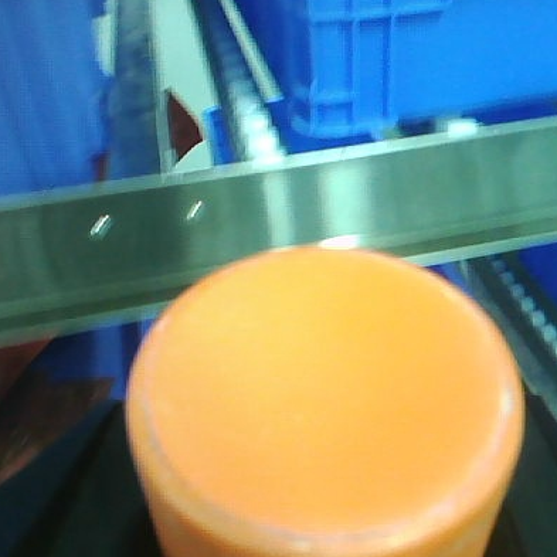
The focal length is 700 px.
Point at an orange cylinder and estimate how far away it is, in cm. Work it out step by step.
Pixel: (326, 401)
Opposite edges: (128, 430), (523, 430)
Size in pixels = 523 − 128 = 395 px
Real size ≈ 4.5 cm
Depth = focal length × real size ÷ size in pixels = 700 × 4.5 ÷ 395 = 8.0 cm
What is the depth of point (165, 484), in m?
0.074
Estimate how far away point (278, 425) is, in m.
0.077
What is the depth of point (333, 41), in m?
0.486
